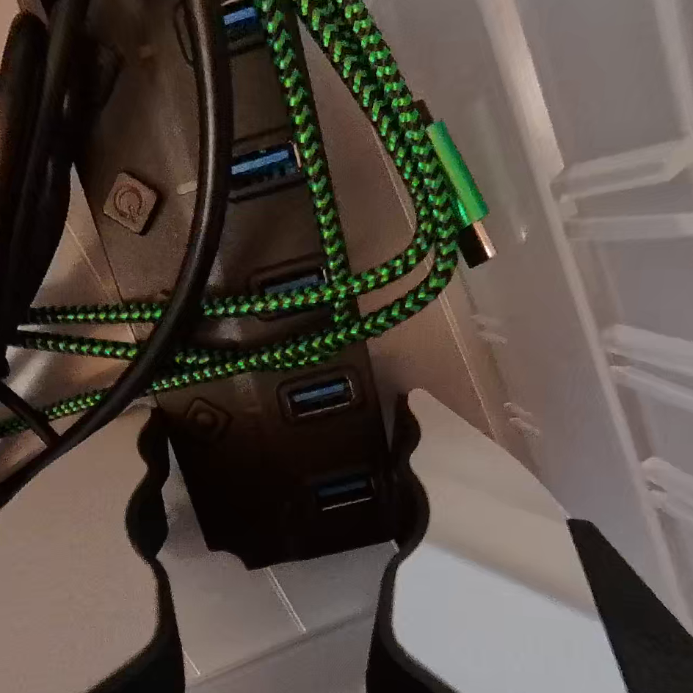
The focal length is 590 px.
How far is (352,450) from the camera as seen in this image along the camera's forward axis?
0.120 meters

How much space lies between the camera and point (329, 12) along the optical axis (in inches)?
3.95

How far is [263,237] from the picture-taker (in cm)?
10.8

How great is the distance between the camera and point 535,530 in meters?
0.092

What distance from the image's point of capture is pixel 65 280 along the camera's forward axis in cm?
13.4

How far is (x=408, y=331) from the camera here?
0.474ft

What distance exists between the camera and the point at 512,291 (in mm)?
117

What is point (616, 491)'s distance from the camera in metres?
0.106

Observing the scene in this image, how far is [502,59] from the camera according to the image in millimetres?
90
